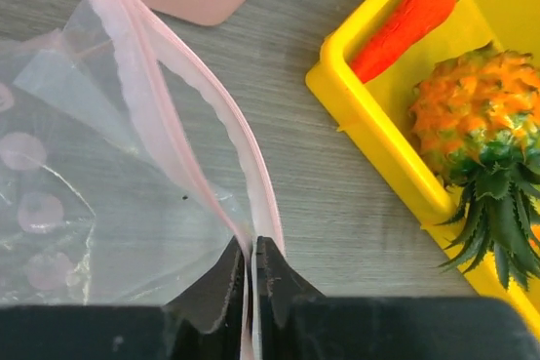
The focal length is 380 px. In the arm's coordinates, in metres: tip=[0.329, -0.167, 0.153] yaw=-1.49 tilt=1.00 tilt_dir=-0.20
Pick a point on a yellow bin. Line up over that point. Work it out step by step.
Yellow bin: pixel (516, 10)
Where the gripper would land: (180, 233)
Error right in the image ~ 0.317 m
Error up in the image ~ 0.217 m
Image right, in the arm's axes = (cos(yaw), sin(yaw)) = (cos(-1.49), sin(-1.49)) = (0.081, -0.997)
Image up, in the arm's axes = (-sin(yaw), cos(yaw)) = (0.997, 0.081)
Move = error right * image right + error up * image up = 0.317 * (0.081, -0.997) + 0.217 * (0.997, 0.081) = (0.242, -0.298) m
Goal = tip + move = (0.329, -0.167) + (0.242, -0.298) = (0.571, -0.465) m
Length of the move = sqrt(0.242**2 + (-0.298)**2) = 0.384 m
Lined up to begin with (within 0.02 m)? 0.384 >= 0.02, so no
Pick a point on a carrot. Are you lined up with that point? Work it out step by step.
Carrot: pixel (429, 2)
Where the gripper would land: (180, 233)
Error right in the image ~ 0.197 m
Error up in the image ~ 0.195 m
Image right, in the arm's axes = (cos(yaw), sin(yaw)) = (cos(-1.49), sin(-1.49)) = (0.081, -0.997)
Image up, in the arm's axes = (-sin(yaw), cos(yaw)) = (0.997, 0.081)
Move = error right * image right + error up * image up = 0.197 * (0.081, -0.997) + 0.195 * (0.997, 0.081) = (0.210, -0.181) m
Goal = tip + move = (0.329, -0.167) + (0.210, -0.181) = (0.539, -0.348) m
Length of the move = sqrt(0.210**2 + (-0.181)**2) = 0.277 m
Lined up (within 0.02 m)? 0.277 >= 0.02, so no
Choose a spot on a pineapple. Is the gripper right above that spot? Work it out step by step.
Pineapple: pixel (482, 109)
Where the gripper would land: (180, 233)
Error right in the image ~ 0.197 m
Error up in the image ~ 0.089 m
Image right, in the arm's axes = (cos(yaw), sin(yaw)) = (cos(-1.49), sin(-1.49)) = (0.081, -0.997)
Image up, in the arm's axes = (-sin(yaw), cos(yaw)) = (0.997, 0.081)
Move = error right * image right + error up * image up = 0.197 * (0.081, -0.997) + 0.089 * (0.997, 0.081) = (0.105, -0.189) m
Goal = tip + move = (0.329, -0.167) + (0.105, -0.189) = (0.434, -0.356) m
Length of the move = sqrt(0.105**2 + (-0.189)**2) = 0.216 m
Lined up (within 0.02 m)? 0.216 >= 0.02, so no
